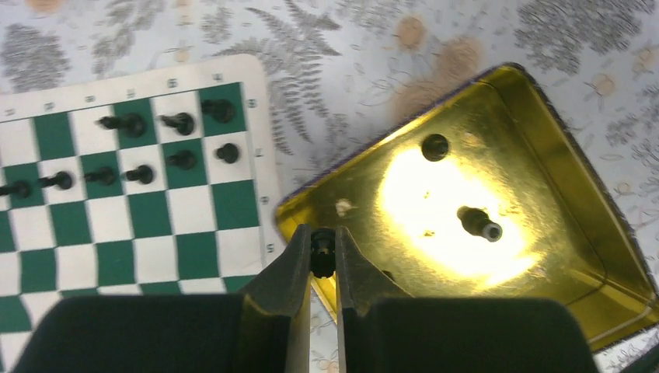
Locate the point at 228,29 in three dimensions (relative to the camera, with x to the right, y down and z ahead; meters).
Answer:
(-0.078, -0.121, 0.251)

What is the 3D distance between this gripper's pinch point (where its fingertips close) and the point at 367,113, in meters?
0.124

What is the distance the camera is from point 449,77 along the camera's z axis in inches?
9.27

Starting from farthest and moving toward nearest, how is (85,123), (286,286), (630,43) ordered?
(85,123), (630,43), (286,286)

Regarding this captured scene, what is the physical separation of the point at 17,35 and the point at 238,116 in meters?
0.200

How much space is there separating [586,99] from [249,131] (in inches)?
9.45

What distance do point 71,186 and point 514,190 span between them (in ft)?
1.141

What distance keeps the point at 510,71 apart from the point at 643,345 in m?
0.219

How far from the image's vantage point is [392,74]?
0.240 m

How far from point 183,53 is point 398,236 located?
0.216 m

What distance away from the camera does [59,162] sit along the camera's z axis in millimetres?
277

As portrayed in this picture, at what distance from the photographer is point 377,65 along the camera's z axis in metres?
0.241

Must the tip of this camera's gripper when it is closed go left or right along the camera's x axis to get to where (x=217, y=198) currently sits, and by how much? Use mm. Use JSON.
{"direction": "left", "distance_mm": 87}

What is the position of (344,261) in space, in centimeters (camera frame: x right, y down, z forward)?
(0.4, 2.1, 9.9)

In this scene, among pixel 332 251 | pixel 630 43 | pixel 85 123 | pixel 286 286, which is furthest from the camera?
pixel 85 123

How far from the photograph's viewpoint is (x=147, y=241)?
27.3 centimetres

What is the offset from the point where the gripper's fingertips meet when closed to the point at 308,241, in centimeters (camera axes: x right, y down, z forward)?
(-0.6, 0.0, -2.9)

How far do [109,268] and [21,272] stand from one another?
85 millimetres

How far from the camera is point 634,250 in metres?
0.186

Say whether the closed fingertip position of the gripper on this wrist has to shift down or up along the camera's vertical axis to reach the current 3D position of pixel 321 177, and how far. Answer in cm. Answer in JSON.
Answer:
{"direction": "up", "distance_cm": 2.7}

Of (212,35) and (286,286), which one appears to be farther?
(212,35)

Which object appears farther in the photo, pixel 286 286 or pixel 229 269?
pixel 229 269

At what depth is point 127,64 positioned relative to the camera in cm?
26.3

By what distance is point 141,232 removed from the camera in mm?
273

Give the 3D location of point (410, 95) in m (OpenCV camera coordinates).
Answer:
(0.057, -0.068, 0.240)

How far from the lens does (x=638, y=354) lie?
23.7cm

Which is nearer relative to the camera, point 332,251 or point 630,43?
point 332,251
